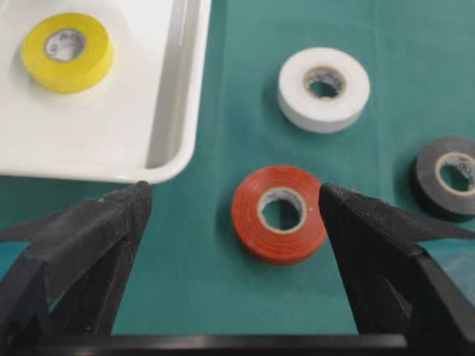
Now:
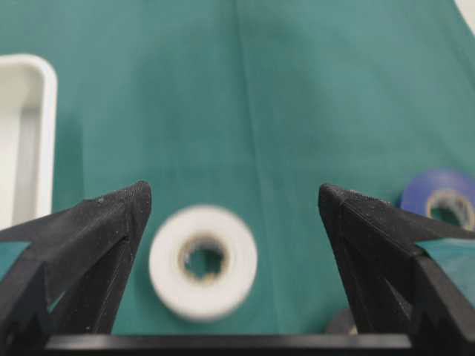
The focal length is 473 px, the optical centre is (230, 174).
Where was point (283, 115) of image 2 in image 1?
out of view
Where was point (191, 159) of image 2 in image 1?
[318, 15]
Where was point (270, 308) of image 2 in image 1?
[373, 134]
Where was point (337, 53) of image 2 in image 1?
out of view
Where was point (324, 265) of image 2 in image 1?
[424, 111]
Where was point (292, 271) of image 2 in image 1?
[395, 111]
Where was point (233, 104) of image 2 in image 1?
out of view
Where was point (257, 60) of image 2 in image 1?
out of view
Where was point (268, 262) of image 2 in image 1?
[375, 101]
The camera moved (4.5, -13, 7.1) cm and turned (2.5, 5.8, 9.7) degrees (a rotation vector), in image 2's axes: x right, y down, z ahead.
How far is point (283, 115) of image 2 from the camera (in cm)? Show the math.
Same point in image 1: out of view, so can't triangulate
Depth by eye ≈ 42.0 cm
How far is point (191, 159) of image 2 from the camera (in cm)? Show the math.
Same point in image 1: (318, 15)
Lens distortion: small
With the camera's turn undone = (318, 15) rotated by (-2.5, -5.8, -9.7) degrees = (243, 31)
Disparity in y = 31 − 159 = -128 px
Pixels from centre = 31 − 174 = -143 px
Depth = (focal length × move down − pixels from centre × move ahead) / disparity = (473 × (-13) − (-143) × 7.1) / (-128) = (-6149 − (-1015.3)) / (-128) = -5133.7 / (-128) = 40.1 cm
